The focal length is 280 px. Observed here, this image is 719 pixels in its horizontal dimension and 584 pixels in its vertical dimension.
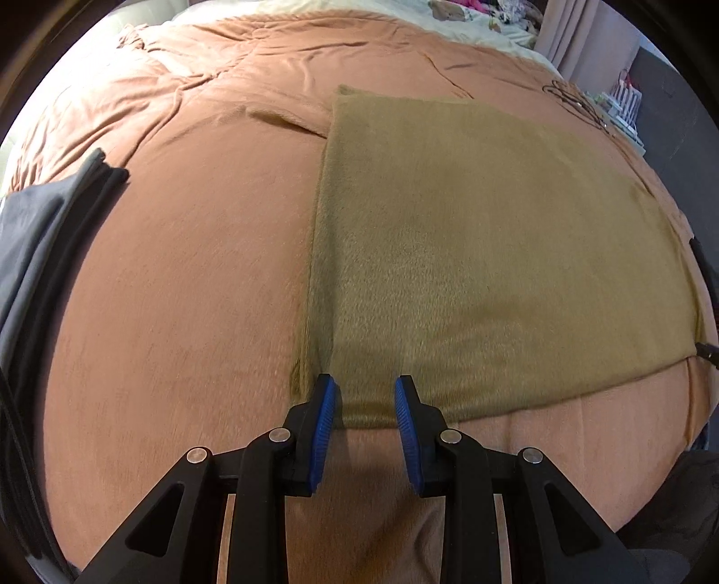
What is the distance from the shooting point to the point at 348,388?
0.362 feet

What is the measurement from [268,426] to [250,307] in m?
0.057

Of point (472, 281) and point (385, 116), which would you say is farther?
point (385, 116)

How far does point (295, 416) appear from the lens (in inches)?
3.39

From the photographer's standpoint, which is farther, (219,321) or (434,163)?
(434,163)

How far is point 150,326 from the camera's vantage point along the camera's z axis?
0.116 metres

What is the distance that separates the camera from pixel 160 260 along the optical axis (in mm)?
133

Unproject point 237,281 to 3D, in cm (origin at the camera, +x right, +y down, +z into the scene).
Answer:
(-6.3, -1.5, 13.1)

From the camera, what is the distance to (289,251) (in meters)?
0.141

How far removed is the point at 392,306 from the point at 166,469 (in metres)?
0.133

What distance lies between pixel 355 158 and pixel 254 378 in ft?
0.479

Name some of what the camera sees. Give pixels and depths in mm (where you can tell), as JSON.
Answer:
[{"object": "orange bed", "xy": [180, 288], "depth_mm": 127}, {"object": "olive garment", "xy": [472, 252], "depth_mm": 140}, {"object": "grey cloth", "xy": [41, 234]}]

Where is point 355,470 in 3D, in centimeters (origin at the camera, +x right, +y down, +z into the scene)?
(-0.2, 6.4, 9.8)

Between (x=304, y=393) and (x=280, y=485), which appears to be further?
(x=304, y=393)

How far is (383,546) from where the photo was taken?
83mm

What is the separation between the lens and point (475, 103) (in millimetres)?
237

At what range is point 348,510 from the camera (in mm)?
90

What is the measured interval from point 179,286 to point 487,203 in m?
0.192
